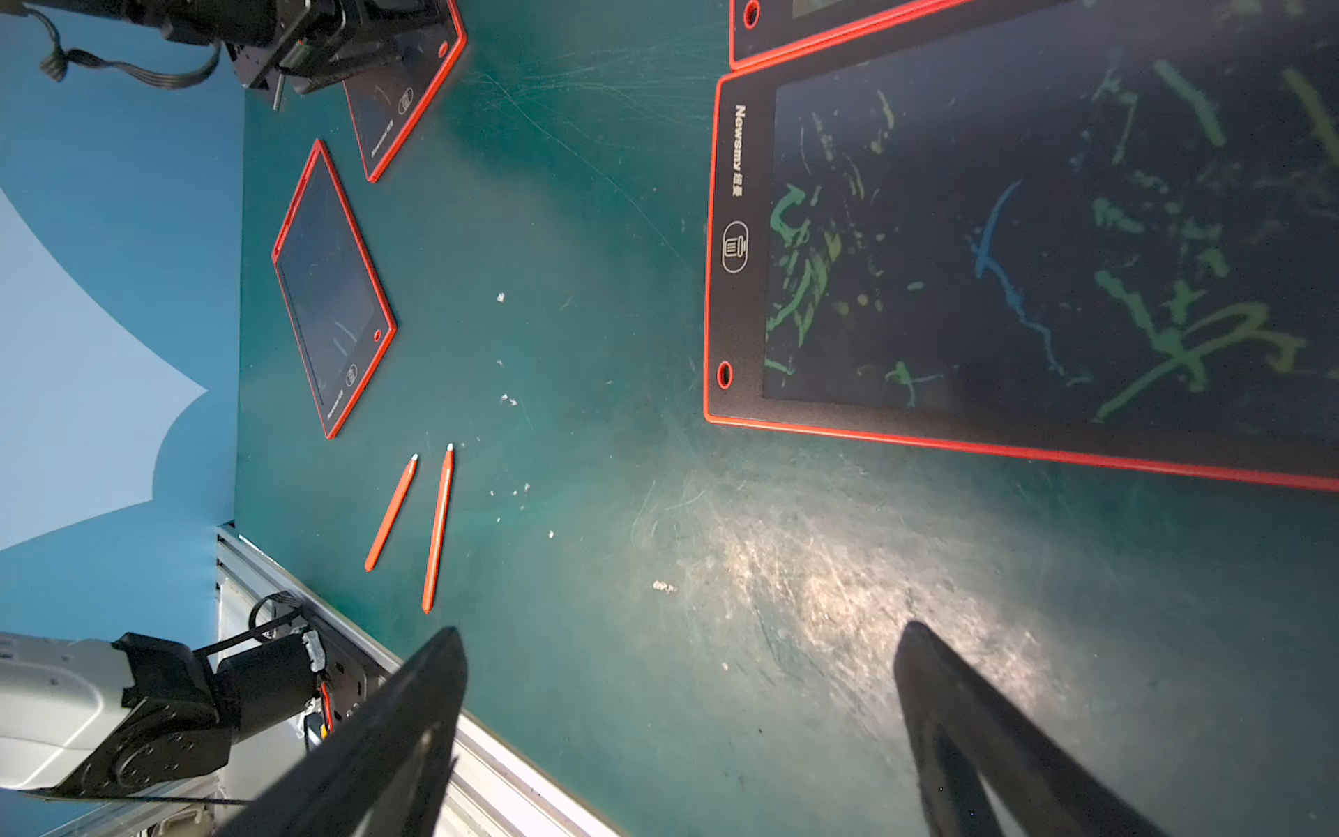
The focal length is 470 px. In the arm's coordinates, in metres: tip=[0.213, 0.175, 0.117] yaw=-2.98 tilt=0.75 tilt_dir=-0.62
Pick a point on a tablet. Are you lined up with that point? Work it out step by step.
Tablet: at (1025, 210)
Spot straight below the gripper: (835, 544)
Gap right in the image ≈ 0.062 m
Gap up in the image ≈ 0.111 m
Image right, in the arm's axes = (cos(yaw), sin(yaw)) = (cos(-2.98), sin(-2.98)) = (-0.987, -0.161)
Image up, in the arm's axes = (-sin(yaw), cos(yaw)) = (0.161, -0.987)
Move = gap right * image right + gap up * image up = 0.062 * (-0.987, -0.161) + 0.111 * (0.161, -0.987) = (-0.043, -0.120) m
Target = tip + move = (0.213, 0.175) + (-0.043, -0.120) = (0.170, 0.055) m
Length of the move = sqrt((-0.043)^2 + (-0.120)^2) = 0.127 m
Lined up (within 0.02 m)? 0.127 >= 0.02, so no
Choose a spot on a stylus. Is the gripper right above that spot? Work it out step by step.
Stylus: at (406, 478)
Spot straight below the gripper: (835, 544)
Gap right in the image ≈ -0.312 m
Gap up in the image ≈ 0.001 m
Image right, in the arm's axes = (cos(yaw), sin(yaw)) = (cos(-2.98), sin(-2.98)) = (-0.987, -0.161)
Image up, in the arm's axes = (-sin(yaw), cos(yaw)) = (0.161, -0.987)
Move = gap right * image right + gap up * image up = -0.312 * (-0.987, -0.161) + 0.001 * (0.161, -0.987) = (0.308, 0.049) m
Target = tip + move = (0.213, 0.175) + (0.308, 0.049) = (0.521, 0.224) m
Length of the move = sqrt(0.308^2 + 0.049^2) = 0.312 m
Lined up (within 0.02 m)? 0.312 >= 0.02, so no
